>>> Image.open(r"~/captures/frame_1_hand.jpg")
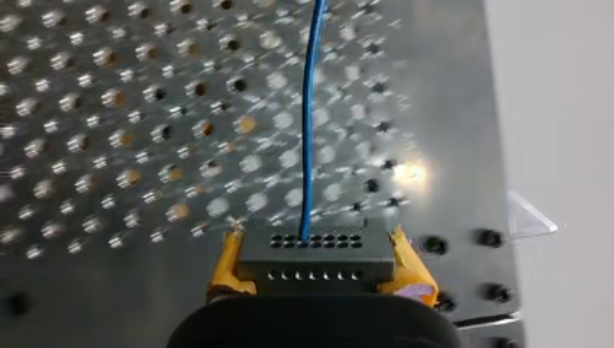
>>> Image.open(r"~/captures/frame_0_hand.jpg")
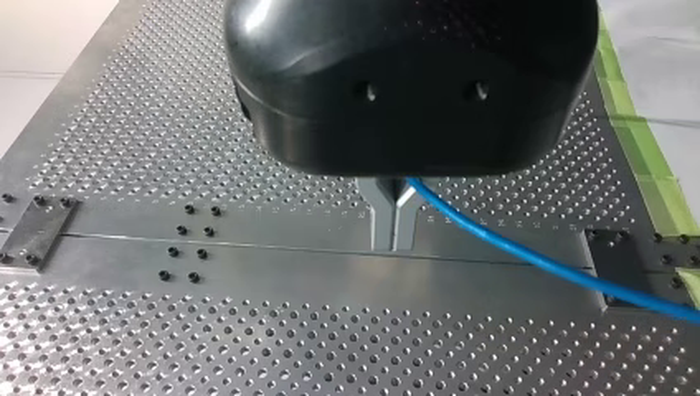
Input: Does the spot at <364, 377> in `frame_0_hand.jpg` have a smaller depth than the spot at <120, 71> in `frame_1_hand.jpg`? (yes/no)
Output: no
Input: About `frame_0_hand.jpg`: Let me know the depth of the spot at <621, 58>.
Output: 80.2 cm
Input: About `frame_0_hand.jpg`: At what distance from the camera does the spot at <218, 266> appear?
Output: 52.6 cm
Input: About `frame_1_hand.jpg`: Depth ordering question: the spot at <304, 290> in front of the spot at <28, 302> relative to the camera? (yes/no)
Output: yes
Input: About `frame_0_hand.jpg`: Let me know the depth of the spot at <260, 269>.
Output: 52.4 cm
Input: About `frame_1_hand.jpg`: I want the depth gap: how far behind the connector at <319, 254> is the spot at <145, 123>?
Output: 9.8 cm
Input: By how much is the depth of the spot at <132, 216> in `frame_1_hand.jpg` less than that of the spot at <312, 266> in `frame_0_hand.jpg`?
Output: 31.2 cm
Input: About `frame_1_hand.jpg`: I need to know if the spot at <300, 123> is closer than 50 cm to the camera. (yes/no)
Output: yes
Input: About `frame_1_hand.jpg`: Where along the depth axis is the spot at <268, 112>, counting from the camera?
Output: 21.8 cm
